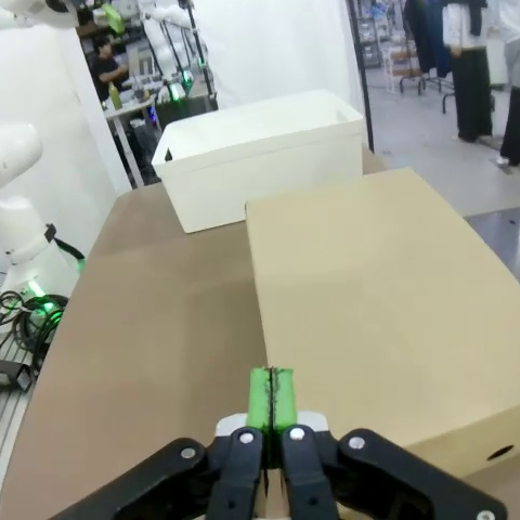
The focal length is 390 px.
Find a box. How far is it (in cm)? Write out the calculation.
Pixel: (221, 159)
Endpoints: (163, 181), (361, 134)
Size in the image = √((361 − 163)² + (181 − 134)²) = 204 px
Physical size ≈ 33.2 cm
Depth = focal length × physical size / size in the image = 390 × 33.2 / 204 = 63.5 cm
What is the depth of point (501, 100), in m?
3.23
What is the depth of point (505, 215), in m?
2.02
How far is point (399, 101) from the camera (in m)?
4.00
